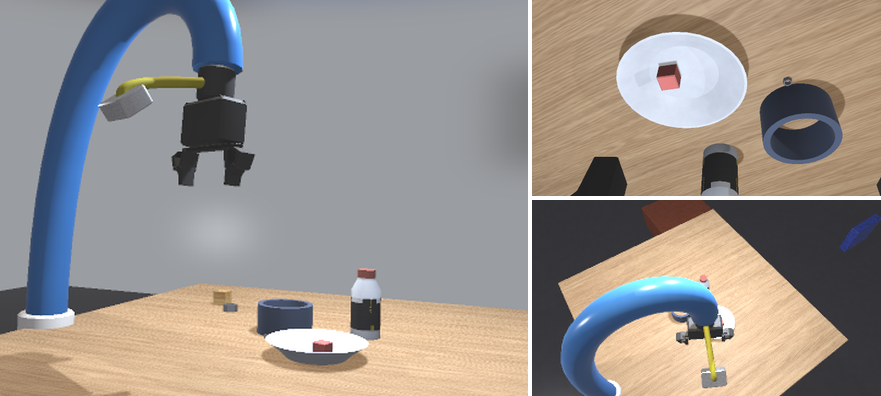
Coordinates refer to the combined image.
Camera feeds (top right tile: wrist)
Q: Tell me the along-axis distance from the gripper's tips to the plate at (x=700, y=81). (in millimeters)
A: About 220 millimeters along the axis.
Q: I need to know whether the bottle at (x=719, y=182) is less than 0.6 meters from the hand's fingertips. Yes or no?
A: Yes
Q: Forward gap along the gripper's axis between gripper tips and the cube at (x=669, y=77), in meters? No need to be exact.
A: The cube at (x=669, y=77): 0.20 meters.
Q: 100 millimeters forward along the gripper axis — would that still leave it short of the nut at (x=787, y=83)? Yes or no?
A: Yes
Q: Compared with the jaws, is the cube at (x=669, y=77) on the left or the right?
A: Going by the photo, left.
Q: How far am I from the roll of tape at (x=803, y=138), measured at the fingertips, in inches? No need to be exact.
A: Approximately 14 inches.
